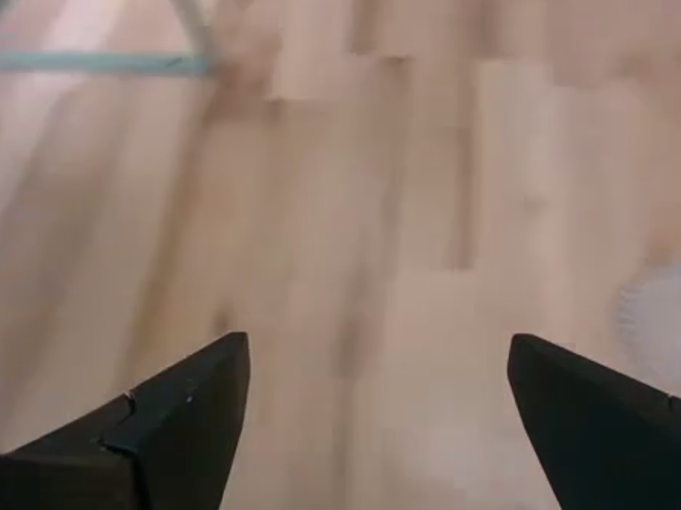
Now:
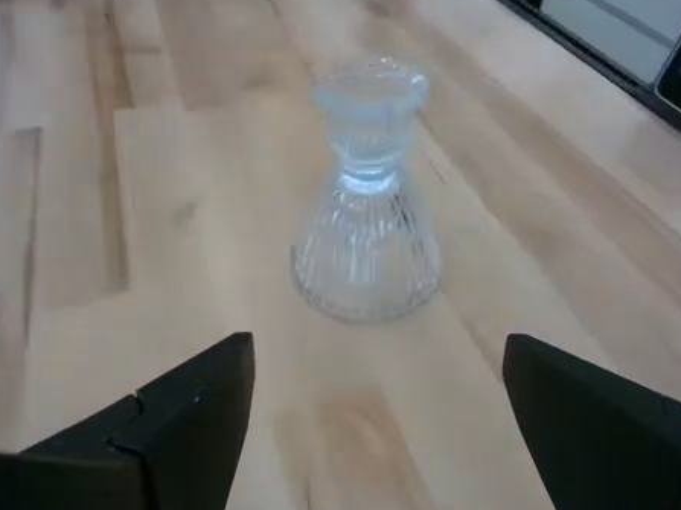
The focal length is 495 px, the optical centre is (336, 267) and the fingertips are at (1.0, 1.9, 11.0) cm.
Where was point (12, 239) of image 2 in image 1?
[379, 179]
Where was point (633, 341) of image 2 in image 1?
out of view
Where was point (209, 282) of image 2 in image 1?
[540, 288]
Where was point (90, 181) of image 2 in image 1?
[449, 136]
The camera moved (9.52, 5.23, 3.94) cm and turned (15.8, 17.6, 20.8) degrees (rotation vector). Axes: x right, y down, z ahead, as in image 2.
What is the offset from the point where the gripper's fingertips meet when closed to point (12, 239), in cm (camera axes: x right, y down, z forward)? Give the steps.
Match in image 1: (379, 179)
Lens distortion: small
With the camera's turn undone = (379, 179) rotated by (-15.8, -17.6, -20.8) degrees = (218, 333)
Shift in x = 218 − 12 = 206 px
Pixels from centre = 218 − 336 = -118 px
Depth = (focal length × move right − pixels from centre × move ahead) / shift = (495 × 9.52 − (-118) × 3.94) / 206 = (4712.4 − (-464.92)) / 206 = 5177.32 / 206 = 25.1 cm
Right of the camera ≈ -16.6 cm
Down from the camera ≈ -1.4 cm
Offset = (right, down, depth) − fingertips = (-16.6, -1.4, 25.1) − (1.0, 1.9, 11.0) = (-17.6, -3.3, 14.1) cm
If I closed now, would that point be between the fingertips? no
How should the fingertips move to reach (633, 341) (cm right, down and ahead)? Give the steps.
Match in image 1: out of view, so can't triangulate
Estimated depth ≈ 20.2 cm
Right of the camera = (x − centre x) × depth / focal length = (633 − 336) × 20.2 / 495 = 12.1 cm
Down from the camera = (y − centre y) × depth / focal length = (341 − 267) × 20.2 / 495 = 3.0 cm
Offset = (right, down, depth) − fingertips = (12.1, 3.0, 20.2) − (1.0, 1.9, 11.0) = (11.1, 1.1, 9.2) cm
If I closed now, would that point be between the fingertips? no
